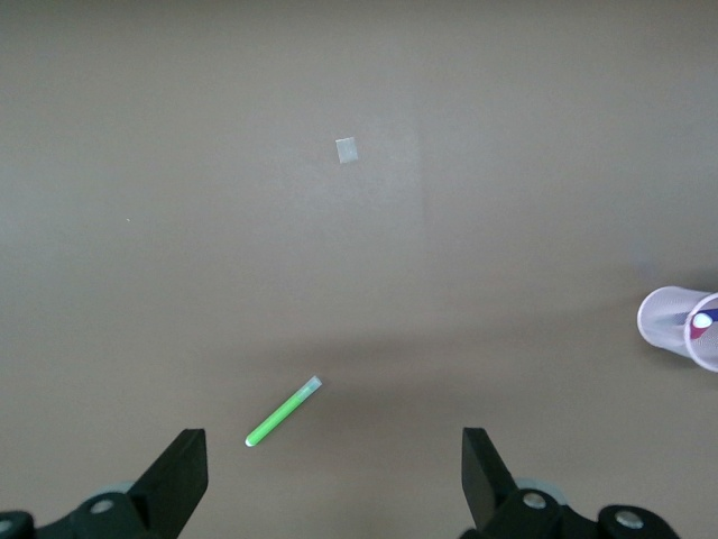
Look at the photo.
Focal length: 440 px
1. how far is the spot at pixel (x=147, y=358) from the green pen at (x=283, y=413) in real life
Answer in metres. No need to be exact.
0.20 m
2. How far is the green pen at (x=283, y=413) from me, looking through this camera? Answer in metres. No need to be exact.
0.59 m
3. How far away from the viewer does the spot at pixel (x=177, y=256) sit? Answer in metres. No need to be exact.
0.58 m
4. how far away is the spot at pixel (x=549, y=328) from the camera in this shot
Answer in metres. No need to be exact.
0.57 m
5. Along the viewing direction, how far away is the spot at pixel (x=147, y=358)? Answer in metres. No need to be exact.
0.59 m
